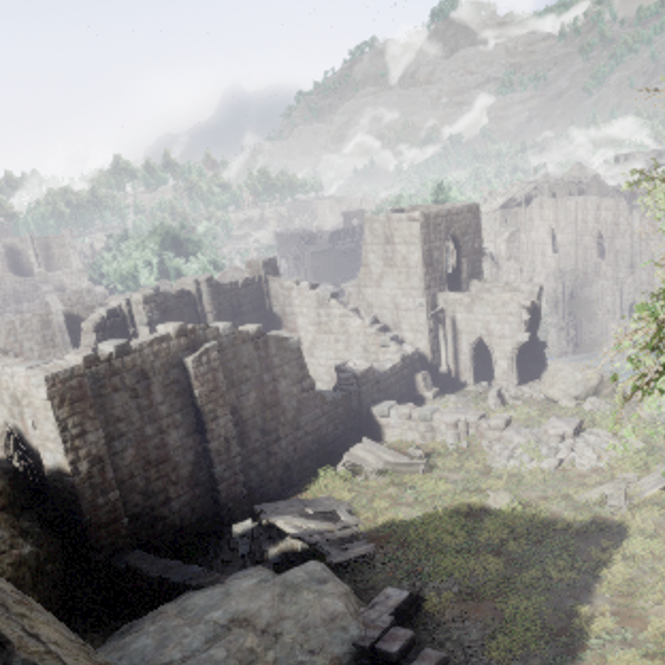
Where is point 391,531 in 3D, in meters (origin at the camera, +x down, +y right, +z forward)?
(6.76, 1.98, 22.13)

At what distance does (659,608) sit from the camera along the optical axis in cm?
1512

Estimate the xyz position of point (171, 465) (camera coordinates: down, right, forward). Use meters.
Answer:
(4.63, -5.40, 23.30)

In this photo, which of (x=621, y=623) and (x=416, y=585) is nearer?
(x=621, y=623)

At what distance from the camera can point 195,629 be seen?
15.5 meters

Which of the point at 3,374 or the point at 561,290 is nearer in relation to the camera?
the point at 3,374

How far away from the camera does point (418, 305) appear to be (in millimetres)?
39908

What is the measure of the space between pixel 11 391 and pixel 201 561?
7.74 metres

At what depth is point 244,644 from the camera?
14893mm

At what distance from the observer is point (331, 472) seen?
27587mm

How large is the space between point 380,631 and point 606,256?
58686mm

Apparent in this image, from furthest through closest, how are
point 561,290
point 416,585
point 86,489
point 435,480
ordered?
point 561,290 > point 435,480 > point 86,489 > point 416,585

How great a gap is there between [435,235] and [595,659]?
28890 mm

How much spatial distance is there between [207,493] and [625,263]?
51717 millimetres

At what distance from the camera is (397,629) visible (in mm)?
15294

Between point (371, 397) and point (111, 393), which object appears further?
point (371, 397)

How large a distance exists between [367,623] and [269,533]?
721 centimetres

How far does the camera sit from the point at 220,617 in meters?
15.8

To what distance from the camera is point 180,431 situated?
23.6 meters

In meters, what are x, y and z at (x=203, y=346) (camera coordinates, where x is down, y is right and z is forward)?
(0.65, -4.33, 24.20)

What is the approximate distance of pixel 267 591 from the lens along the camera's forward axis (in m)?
16.3

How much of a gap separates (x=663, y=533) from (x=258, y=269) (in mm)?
27239

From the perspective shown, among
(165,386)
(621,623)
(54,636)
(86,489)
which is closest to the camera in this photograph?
(54,636)
